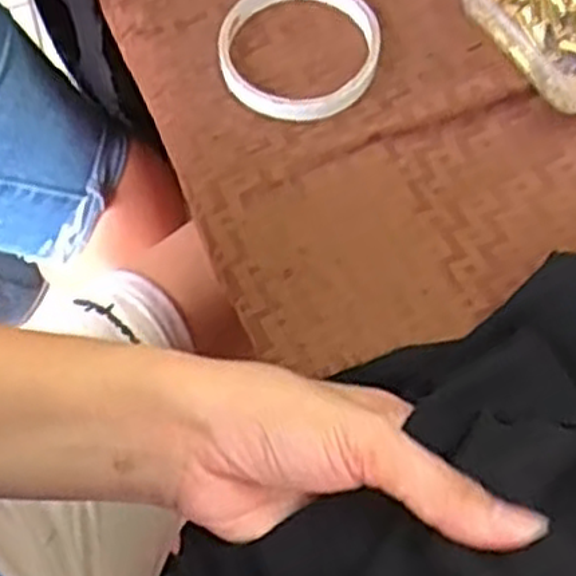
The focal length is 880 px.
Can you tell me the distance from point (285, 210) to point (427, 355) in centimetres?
10.0

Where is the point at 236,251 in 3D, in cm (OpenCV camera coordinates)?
(-2.5, -1.8, 43.2)

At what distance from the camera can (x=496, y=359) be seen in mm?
375

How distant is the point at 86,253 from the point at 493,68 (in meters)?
0.358

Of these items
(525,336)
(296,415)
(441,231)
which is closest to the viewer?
(296,415)

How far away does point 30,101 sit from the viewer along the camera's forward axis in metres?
0.674

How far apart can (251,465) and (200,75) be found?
24.4cm

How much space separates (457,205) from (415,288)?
5.8cm

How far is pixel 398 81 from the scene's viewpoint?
18.33 inches

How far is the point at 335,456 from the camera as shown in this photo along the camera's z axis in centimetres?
29.6

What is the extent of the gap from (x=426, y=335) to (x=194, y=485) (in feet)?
0.498

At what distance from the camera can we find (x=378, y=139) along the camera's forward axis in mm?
454

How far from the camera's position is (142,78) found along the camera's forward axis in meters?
0.479

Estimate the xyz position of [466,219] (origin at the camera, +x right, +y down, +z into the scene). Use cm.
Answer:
(9.0, -3.5, 45.0)

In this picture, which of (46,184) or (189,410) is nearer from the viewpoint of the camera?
(189,410)

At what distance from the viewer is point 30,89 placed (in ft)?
2.221

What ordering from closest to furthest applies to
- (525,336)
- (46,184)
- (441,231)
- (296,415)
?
(296,415) → (525,336) → (441,231) → (46,184)

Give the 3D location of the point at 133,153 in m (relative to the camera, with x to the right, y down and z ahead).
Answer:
(-0.125, -0.109, 0.709)

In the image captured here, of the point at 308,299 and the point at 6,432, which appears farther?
the point at 308,299

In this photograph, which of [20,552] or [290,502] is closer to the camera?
[290,502]

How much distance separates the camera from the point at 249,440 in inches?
11.69

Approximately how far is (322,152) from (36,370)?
0.197m

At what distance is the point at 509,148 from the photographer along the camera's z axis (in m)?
0.470
